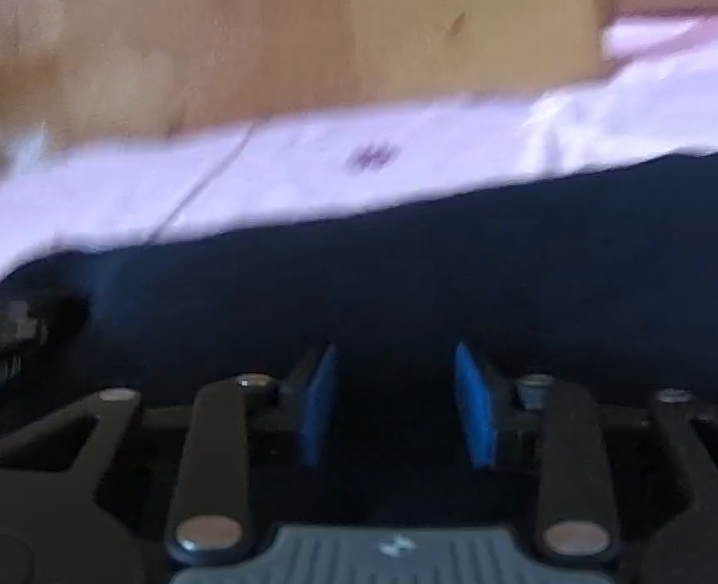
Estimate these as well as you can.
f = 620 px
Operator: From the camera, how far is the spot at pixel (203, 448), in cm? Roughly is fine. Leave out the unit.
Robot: 8
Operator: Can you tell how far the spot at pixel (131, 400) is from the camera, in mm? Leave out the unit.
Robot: 89
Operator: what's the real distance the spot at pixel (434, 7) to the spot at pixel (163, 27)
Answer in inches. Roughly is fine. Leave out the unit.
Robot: 8
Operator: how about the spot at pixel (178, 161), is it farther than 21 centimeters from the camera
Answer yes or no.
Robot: Yes.
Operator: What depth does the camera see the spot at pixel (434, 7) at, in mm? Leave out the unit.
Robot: 355
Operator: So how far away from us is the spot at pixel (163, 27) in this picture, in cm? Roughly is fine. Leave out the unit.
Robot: 40
